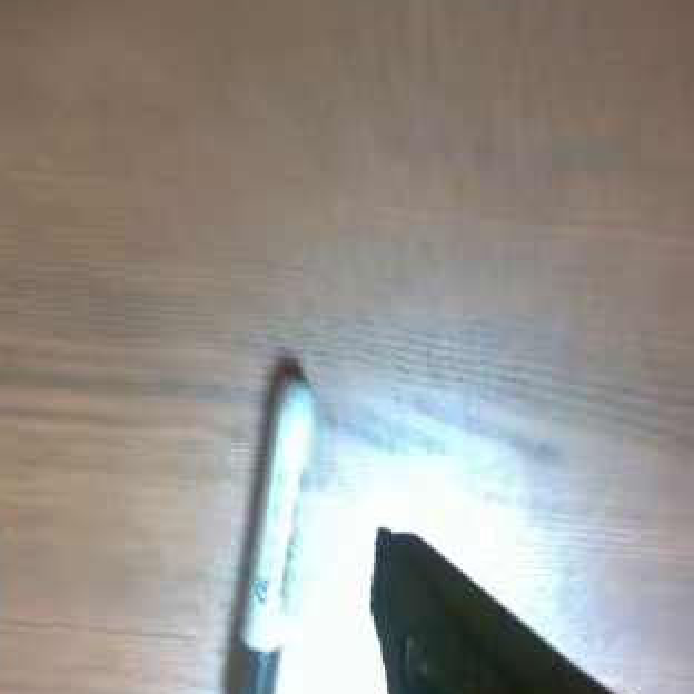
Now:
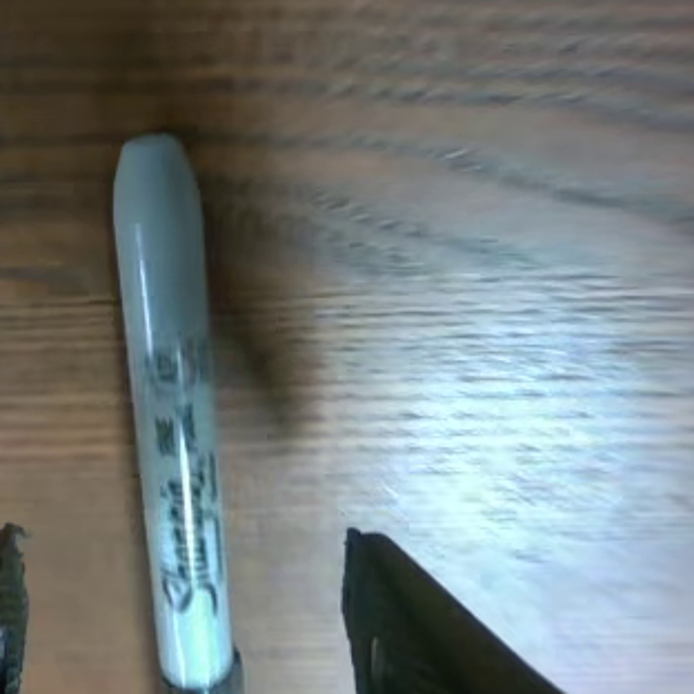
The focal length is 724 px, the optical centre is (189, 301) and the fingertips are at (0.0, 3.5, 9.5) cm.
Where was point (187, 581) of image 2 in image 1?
[269, 587]
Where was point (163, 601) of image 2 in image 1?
[254, 596]
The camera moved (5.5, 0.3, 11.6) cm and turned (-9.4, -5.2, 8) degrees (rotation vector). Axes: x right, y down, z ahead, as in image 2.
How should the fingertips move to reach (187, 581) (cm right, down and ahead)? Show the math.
Match in image 1: (269, 587)
Lens distortion: small
Without the rotation = (269, 587) rotated by (9.4, 5.2, -8) degrees = (361, 443)
Shift in x = 361 - 187 = 174 px
Pixels from centre = 361 - 189 = 172 px
Depth = (focal length · move right - pixels from centre · move ahead) / shift = (724 · 5.5 - 172 · 11.6) / 174 = (3982 - 1995.2) / 174 = 1986.8 / 174 = 11.4 cm
Right of the camera = (x - centre x) · depth / focal length = (187 - 189) · 11.4 / 724 = 0.0 cm
Down from the camera = (y - centre y) · depth / focal length = (581 - 301) · 11.4 / 724 = 4.4 cm
From the fingertips = (right, down, depth) - fingertips = (0.0, 4.4, 11.4) - (0.0, 3.5, 9.5) = (0.0, 0.9, 1.9) cm
Between the fingers? maybe
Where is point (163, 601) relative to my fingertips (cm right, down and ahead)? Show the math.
Match in image 1: (254, 596)
Lens distortion: small
Without the rotation = (254, 596) rotated by (9.4, 5.2, -8) degrees = (347, 453)
Shift in x = 347 - 163 = 184 px
Pixels from centre = 347 - 189 = 158 px
Depth = (focal length · move right - pixels from centre · move ahead) / shift = (724 · 5.5 - 158 · 11.6) / 184 = (3982 - 1832.8) / 184 = 2149.2 / 184 = 11.7 cm
Right of the camera = (x - centre x) · depth / focal length = (163 - 189) · 11.7 / 724 = -0.4 cm
Down from the camera = (y - centre y) · depth / focal length = (601 - 301) · 11.7 / 724 = 4.8 cm
From the fingertips = (right, down, depth) - fingertips = (-0.4, 4.8, 11.7) - (0.0, 3.5, 9.5) = (-0.4, 1.3, 2.2) cm
Between the fingers? no
